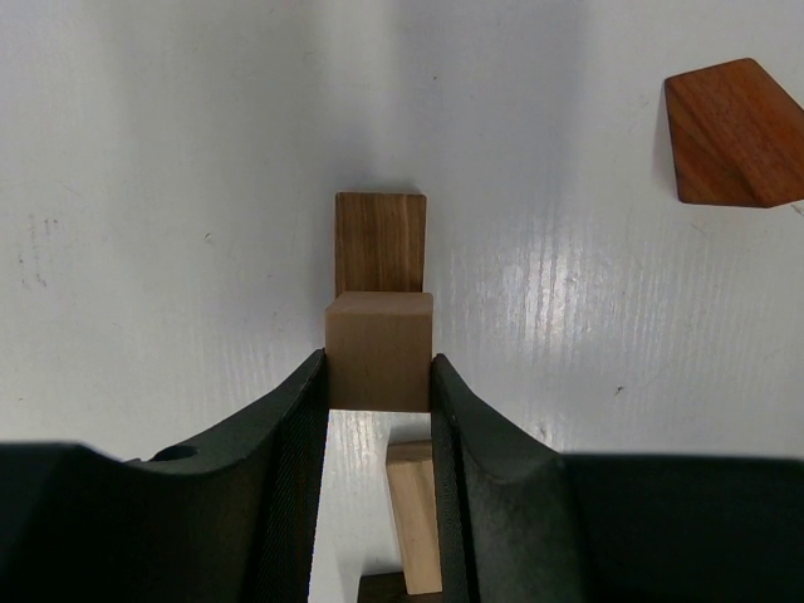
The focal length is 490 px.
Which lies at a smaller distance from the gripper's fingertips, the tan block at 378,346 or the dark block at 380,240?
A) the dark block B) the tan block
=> B
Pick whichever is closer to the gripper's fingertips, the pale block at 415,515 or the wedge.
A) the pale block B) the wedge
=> A
